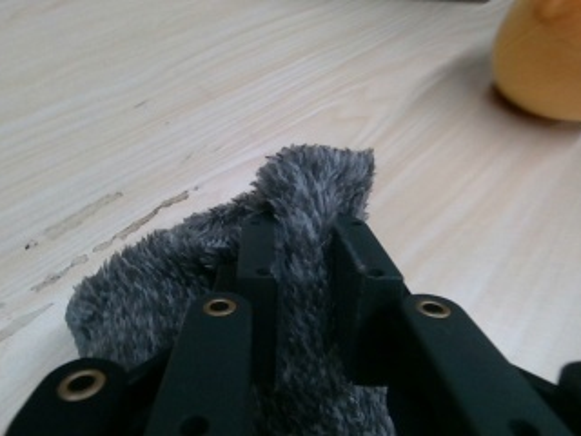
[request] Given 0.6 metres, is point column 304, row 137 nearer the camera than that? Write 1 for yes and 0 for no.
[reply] 1
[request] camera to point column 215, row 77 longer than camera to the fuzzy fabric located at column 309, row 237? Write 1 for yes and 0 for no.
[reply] 1
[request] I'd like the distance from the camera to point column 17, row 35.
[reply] I'd estimate 0.289 metres.
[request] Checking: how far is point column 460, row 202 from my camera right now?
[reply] Approximately 0.265 metres.
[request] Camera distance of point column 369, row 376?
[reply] The depth is 0.080 metres.
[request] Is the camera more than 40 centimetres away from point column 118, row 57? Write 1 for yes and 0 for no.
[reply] 0
